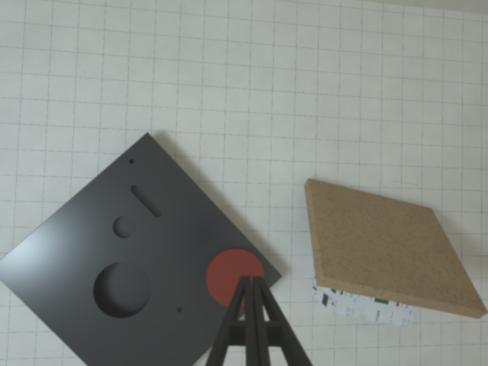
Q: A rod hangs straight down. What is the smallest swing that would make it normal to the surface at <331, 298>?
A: 88 deg
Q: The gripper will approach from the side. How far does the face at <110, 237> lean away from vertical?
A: 90 deg
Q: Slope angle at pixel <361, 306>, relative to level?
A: 0 deg
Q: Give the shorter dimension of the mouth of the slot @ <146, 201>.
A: 7 mm
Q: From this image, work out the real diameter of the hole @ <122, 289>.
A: 49 mm
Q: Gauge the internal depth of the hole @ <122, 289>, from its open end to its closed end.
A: 15 mm
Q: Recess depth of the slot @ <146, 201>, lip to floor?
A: 5 mm
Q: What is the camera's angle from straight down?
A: 7 deg
